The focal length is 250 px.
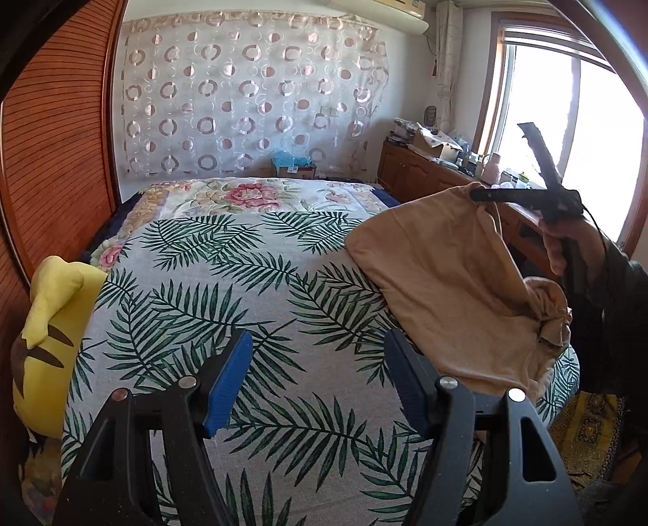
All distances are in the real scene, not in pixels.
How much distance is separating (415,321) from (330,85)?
205.8cm

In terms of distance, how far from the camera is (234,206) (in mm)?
1032

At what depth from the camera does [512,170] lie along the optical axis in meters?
1.243

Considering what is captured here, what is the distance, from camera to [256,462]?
0.431ft

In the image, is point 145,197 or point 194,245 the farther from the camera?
point 145,197

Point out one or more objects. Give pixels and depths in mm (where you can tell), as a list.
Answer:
- palm-leaf bedspread [251,283]: 273 mm
- beige garment [441,283]

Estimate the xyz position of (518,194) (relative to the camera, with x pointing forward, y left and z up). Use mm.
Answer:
(242, -271, 106)

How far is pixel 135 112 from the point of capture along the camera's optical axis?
4.049 ft

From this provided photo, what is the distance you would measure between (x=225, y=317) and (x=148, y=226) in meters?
0.249

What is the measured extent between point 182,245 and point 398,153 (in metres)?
2.079

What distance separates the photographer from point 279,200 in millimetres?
1132

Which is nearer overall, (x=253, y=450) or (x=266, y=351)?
(x=253, y=450)

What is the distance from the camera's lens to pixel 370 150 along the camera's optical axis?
2052 millimetres

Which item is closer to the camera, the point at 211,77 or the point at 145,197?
the point at 145,197

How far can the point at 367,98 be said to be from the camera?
1.719 metres

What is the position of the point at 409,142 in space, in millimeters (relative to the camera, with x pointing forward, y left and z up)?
(1777, -770, 1082)

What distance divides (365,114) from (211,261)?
6.872ft

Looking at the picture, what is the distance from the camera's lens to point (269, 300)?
0.257 metres
